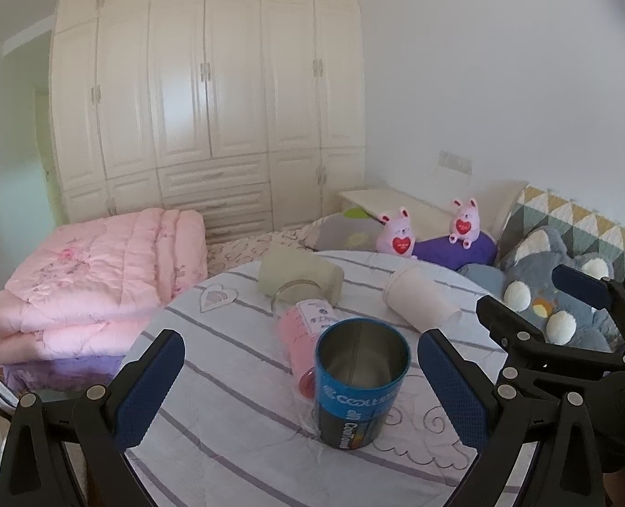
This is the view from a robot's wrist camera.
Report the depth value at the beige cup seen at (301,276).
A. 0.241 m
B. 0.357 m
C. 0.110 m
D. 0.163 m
B. 0.357 m
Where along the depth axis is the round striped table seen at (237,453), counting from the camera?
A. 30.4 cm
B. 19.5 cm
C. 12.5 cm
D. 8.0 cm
B. 19.5 cm
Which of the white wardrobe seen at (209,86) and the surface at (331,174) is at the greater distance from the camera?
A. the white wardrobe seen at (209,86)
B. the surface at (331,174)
B. the surface at (331,174)
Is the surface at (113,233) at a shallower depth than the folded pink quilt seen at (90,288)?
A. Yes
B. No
B. No
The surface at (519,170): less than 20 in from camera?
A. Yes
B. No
B. No
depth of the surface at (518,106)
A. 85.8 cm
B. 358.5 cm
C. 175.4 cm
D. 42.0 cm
A. 85.8 cm
